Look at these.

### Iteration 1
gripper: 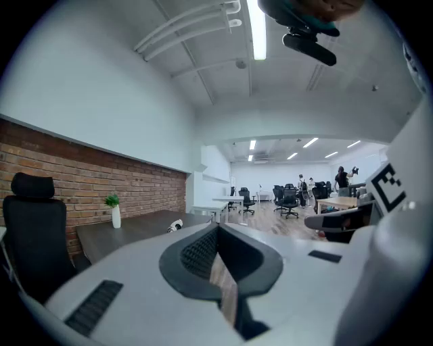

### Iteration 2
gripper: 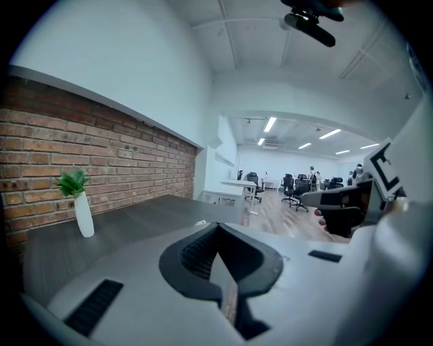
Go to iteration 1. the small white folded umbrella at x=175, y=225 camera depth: 0.76 m
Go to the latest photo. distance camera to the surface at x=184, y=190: 1.46 m

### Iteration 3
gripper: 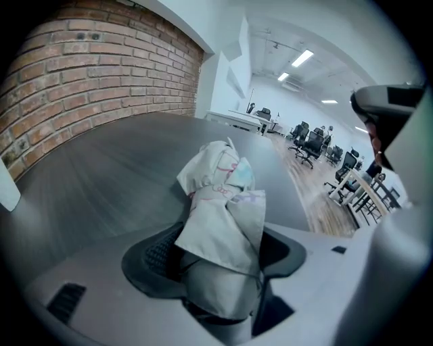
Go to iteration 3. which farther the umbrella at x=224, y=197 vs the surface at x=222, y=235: the umbrella at x=224, y=197
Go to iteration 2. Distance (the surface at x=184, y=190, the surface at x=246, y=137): 5.27 m
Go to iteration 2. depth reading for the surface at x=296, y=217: 2.25 m
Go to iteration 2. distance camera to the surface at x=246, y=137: 5.62 m
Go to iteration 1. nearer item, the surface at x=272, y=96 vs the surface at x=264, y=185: the surface at x=272, y=96
